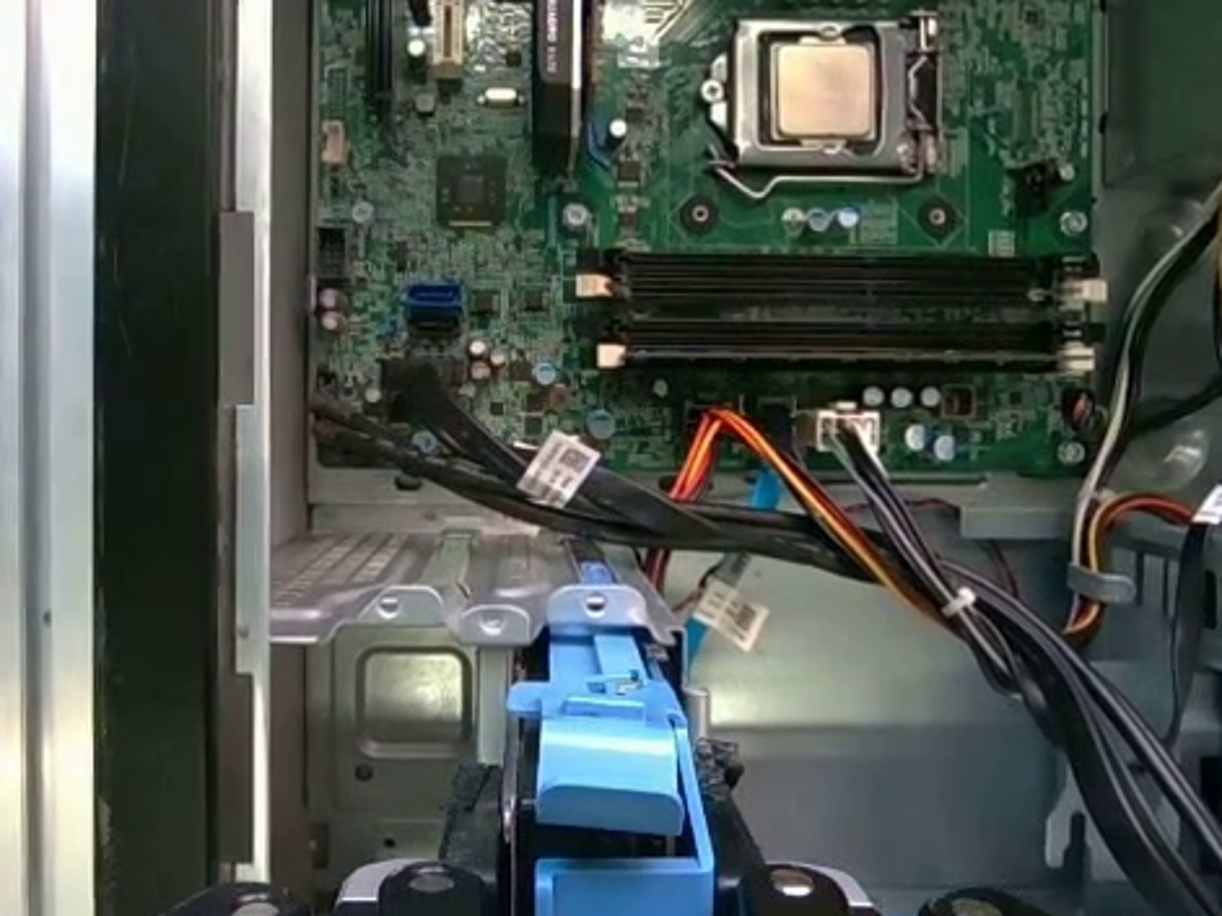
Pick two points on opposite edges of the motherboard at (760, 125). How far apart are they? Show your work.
Real size ≈ 24.6 cm
Edges: (317, 125), (1096, 125)
Apparent size = 1096 - 317 = 779 px
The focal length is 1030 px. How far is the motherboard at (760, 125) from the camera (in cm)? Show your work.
Depth = focal length · real size / apparent size = 1030 · 24.6 / 779 = 32.5 cm
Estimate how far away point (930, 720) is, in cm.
34.0
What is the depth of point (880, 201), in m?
0.32
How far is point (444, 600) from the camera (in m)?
0.19
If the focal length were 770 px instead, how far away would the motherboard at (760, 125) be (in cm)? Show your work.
Depth = focal length · real size / apparent size = 770 · 24.6 / 779 = 24.3 cm
